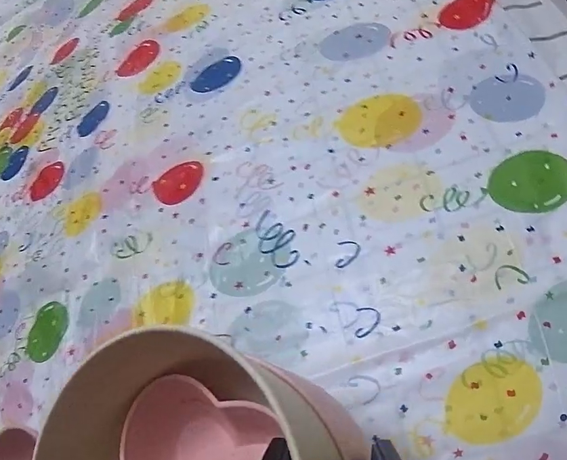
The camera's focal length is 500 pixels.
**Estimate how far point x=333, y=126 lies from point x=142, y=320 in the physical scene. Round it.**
approximately 17 cm

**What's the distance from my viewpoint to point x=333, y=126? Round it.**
approximately 31 cm

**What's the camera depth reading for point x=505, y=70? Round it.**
approximately 28 cm

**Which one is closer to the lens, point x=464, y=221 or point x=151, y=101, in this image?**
point x=464, y=221

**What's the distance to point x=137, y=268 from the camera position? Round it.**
approximately 33 cm

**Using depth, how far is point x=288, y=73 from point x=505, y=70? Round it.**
approximately 15 cm

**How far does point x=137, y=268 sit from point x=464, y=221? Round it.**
approximately 21 cm

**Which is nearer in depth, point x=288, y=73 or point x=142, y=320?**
point x=142, y=320

